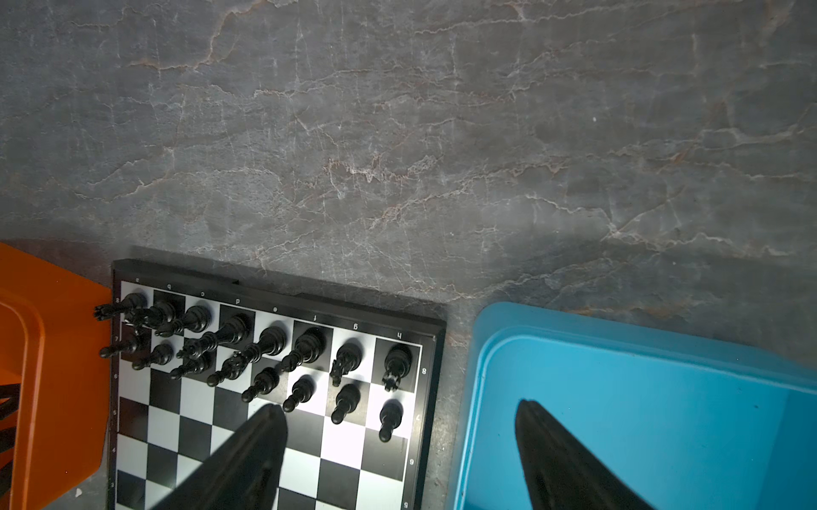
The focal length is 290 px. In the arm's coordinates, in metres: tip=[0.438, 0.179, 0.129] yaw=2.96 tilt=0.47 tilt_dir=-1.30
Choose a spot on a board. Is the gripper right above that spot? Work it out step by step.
Board: at (174, 420)
Where the gripper would land: (428, 324)
Error right in the image ≈ -0.209 m
Error up in the image ≈ -0.087 m
Image right, in the arm's axes = (cos(yaw), sin(yaw)) = (cos(2.96), sin(2.96)) = (-0.984, 0.181)
Image up, in the arm's axes = (-sin(yaw), cos(yaw)) = (-0.181, -0.984)
Move = error right × image right + error up × image up = -0.209 × (-0.984, 0.181) + (-0.087) × (-0.181, -0.984) = (0.221, 0.048) m
New position = tip + move = (0.438, 0.179) + (0.221, 0.048) = (0.659, 0.227) m
Distance to move = √(0.221² + 0.048²) = 0.226 m
Lined up (within 0.02 m)? 0.226 ≥ 0.02, so no
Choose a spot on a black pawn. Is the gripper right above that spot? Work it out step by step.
Black pawn: at (347, 399)
Where the gripper would land: (428, 324)
Error right in the image ≈ -0.054 m
Error up in the image ≈ -0.050 m
Image right, in the arm's axes = (cos(yaw), sin(yaw)) = (cos(2.96), sin(2.96)) = (-0.984, 0.181)
Image up, in the arm's axes = (-sin(yaw), cos(yaw)) = (-0.181, -0.984)
Move = error right × image right + error up × image up = -0.054 × (-0.984, 0.181) + (-0.050) × (-0.181, -0.984) = (0.062, 0.039) m
New position = tip + move = (0.438, 0.179) + (0.062, 0.039) = (0.500, 0.218) m
Distance to move = √(0.062² + 0.039²) = 0.073 m
Lined up (within 0.02 m)? 0.073 ≥ 0.02, so no
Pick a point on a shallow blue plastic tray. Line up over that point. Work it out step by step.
Shallow blue plastic tray: at (693, 413)
Where the gripper would land: (428, 324)
Error right in the image ≈ 0.164 m
Error up in the image ≈ -0.047 m
Image right, in the arm's axes = (cos(yaw), sin(yaw)) = (cos(2.96), sin(2.96)) = (-0.984, 0.181)
Image up, in the arm's axes = (-sin(yaw), cos(yaw)) = (-0.181, -0.984)
Move = error right × image right + error up × image up = 0.164 × (-0.984, 0.181) + (-0.047) × (-0.181, -0.984) = (-0.153, 0.076) m
New position = tip + move = (0.438, 0.179) + (-0.153, 0.076) = (0.285, 0.255) m
Distance to move = √((-0.153)² + 0.076²) = 0.171 m
Lined up already (within 0.02 m)? 0.171 ≥ 0.02, so no
